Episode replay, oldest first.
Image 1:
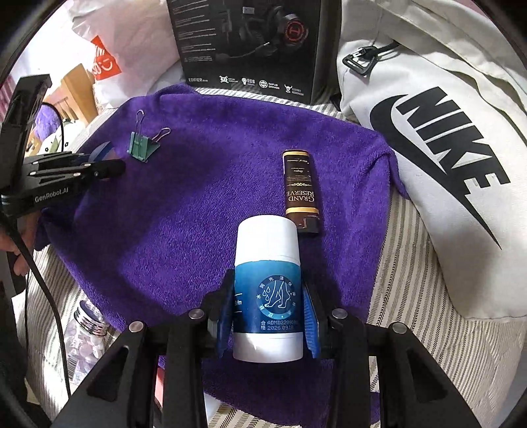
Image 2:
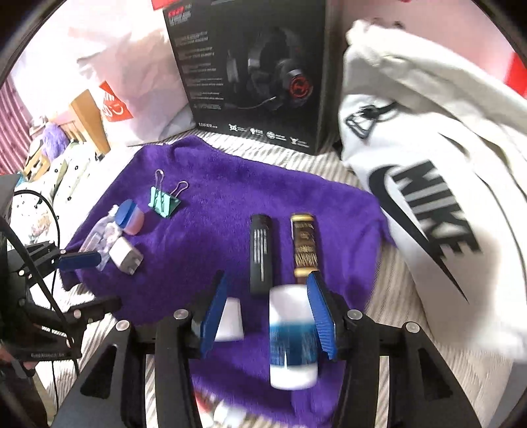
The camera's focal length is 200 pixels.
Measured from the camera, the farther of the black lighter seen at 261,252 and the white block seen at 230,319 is the black lighter.
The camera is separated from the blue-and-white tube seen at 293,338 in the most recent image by 0.122 m.
